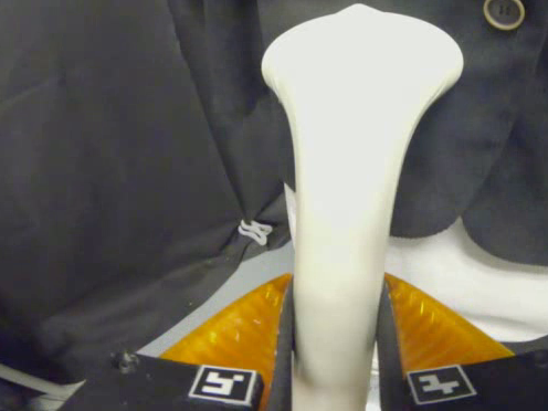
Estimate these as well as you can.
3D dist pixel (434, 312) to the white garment steamer located at (348, 175): 6.4 centimeters
depth excess of pixel (147, 93) over the white garment steamer located at (348, 175): 63.0 centimeters
closest to lens, pixel (399, 355) or pixel (434, 312): pixel (399, 355)
more distant: pixel (144, 25) or pixel (443, 12): pixel (144, 25)
nearer of pixel (369, 206) and pixel (212, 228): pixel (369, 206)
